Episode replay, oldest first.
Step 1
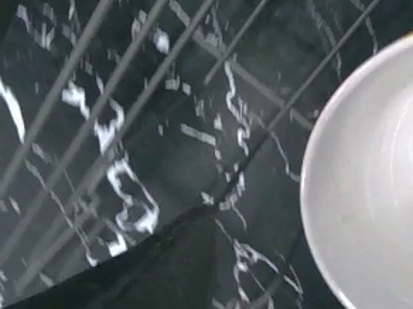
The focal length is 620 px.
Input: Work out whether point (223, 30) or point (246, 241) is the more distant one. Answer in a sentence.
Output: I think point (246, 241).
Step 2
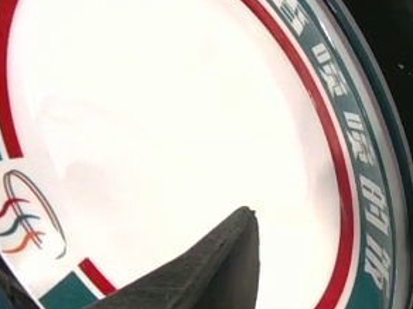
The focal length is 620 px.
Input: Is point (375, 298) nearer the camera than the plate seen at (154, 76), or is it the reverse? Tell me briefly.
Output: Point (375, 298).
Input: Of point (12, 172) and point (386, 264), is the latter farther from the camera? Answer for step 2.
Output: No
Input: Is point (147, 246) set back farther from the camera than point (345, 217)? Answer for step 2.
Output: Yes
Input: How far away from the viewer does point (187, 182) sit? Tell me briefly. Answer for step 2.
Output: 20.9 cm from the camera.
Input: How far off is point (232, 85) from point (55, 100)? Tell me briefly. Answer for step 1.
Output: ~9.1 cm
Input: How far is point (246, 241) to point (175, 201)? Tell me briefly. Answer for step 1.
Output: ~4.0 cm
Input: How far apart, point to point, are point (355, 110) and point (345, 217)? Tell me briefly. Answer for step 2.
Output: Around 3.8 cm.
